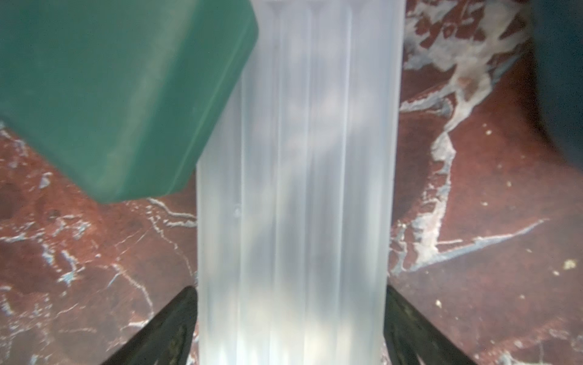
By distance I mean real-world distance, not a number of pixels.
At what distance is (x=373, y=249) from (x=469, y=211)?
4.5cm

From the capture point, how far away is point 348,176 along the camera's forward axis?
0.09 meters

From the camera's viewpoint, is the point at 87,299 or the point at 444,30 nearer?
the point at 444,30

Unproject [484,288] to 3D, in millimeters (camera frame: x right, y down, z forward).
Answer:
(91, 47, 94)

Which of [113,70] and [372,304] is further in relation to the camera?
[372,304]

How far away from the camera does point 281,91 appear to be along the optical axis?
0.302 ft

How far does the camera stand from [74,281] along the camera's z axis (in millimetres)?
111

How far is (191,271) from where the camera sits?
105mm

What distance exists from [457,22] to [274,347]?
159 millimetres

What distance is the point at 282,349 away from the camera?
10.1 cm

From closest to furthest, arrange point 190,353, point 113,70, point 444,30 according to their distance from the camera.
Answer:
point 113,70 < point 444,30 < point 190,353

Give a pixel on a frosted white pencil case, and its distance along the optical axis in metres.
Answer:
[294, 190], 0.095 metres

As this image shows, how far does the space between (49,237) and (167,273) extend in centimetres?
6.8

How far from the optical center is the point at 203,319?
0.347ft

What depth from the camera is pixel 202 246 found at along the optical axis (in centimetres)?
10.2

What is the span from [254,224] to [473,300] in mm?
107

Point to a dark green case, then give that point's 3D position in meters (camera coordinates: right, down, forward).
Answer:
(120, 94), at (-0.043, -0.021, 0.053)

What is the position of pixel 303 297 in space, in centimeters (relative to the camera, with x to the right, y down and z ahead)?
(0.8, 5.2, 9.8)

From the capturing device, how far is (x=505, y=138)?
0.09 metres
